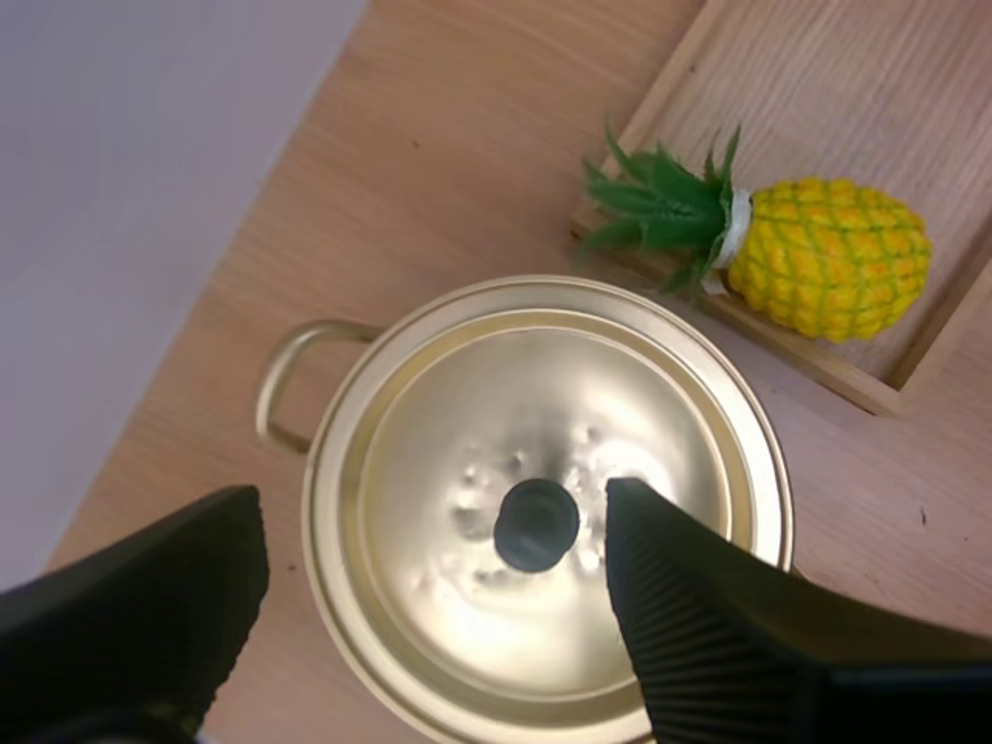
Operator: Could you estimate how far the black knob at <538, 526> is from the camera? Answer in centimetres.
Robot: Close to 18.3 centimetres.
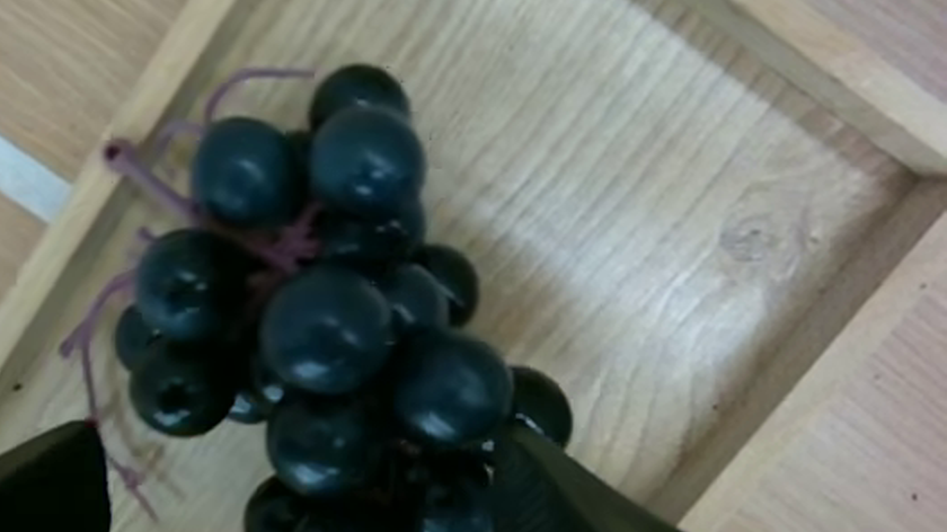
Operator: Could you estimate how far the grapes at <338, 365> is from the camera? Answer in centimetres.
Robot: Close to 11.1 centimetres.
